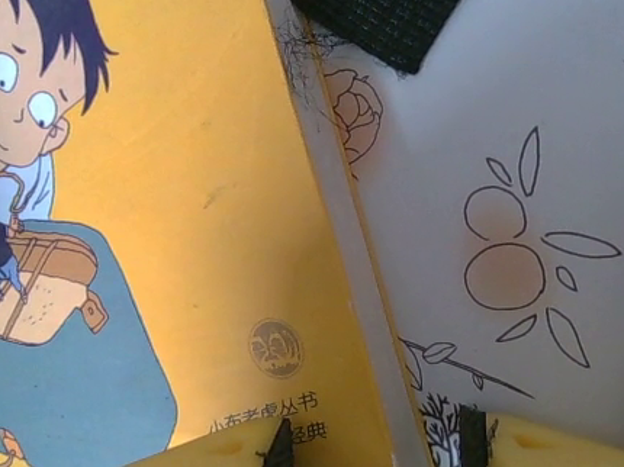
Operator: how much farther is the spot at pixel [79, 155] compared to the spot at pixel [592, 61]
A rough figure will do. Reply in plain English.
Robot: The spot at pixel [79, 155] is 3 centimeters farther back.
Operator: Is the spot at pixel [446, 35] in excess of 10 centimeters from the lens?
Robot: No.
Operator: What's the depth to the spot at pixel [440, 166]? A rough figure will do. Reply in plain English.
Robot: That's 9 centimeters.
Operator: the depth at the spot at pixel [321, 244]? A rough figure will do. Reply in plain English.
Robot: 8 centimeters.
